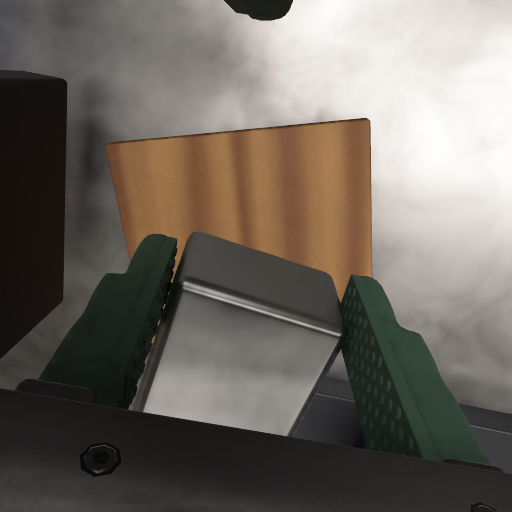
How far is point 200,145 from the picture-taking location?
0.31m

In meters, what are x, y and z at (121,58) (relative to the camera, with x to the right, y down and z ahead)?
(-0.090, -0.133, 0.307)

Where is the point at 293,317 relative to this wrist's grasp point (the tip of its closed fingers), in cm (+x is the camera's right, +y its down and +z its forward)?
(1.0, 0.9, -1.9)

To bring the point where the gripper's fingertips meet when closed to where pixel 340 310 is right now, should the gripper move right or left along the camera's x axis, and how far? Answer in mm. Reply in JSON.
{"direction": "right", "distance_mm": 25}

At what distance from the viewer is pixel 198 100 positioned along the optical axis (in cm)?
31.2

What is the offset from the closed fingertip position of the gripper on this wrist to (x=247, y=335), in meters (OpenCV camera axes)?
(-0.004, 0.015, -0.017)

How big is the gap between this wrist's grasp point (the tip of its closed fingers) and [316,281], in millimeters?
20

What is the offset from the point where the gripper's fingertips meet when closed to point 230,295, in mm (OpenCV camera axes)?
(-8, 3, -22)

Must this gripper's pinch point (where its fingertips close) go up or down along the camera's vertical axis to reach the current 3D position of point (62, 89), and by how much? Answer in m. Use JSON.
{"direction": "up", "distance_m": 0.098}

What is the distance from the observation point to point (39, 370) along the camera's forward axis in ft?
1.34

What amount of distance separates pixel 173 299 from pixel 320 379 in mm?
52

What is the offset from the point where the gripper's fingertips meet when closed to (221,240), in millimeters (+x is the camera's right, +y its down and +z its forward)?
(-13, -14, 5)

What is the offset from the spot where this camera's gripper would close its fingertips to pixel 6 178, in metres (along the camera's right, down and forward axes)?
(-0.117, -0.045, 0.060)

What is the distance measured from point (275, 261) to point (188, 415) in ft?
0.19

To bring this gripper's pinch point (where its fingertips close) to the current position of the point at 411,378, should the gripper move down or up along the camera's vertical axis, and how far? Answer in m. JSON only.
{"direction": "down", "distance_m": 0.020}

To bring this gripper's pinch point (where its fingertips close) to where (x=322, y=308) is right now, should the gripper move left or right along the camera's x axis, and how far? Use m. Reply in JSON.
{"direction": "right", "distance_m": 0.019}

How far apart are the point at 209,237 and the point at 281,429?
0.07 m

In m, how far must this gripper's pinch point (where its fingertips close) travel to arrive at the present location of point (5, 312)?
0.15

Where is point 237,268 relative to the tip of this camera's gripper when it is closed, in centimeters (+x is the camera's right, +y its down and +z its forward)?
(-0.7, -0.5, -0.9)

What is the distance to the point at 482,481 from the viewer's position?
6.6 cm
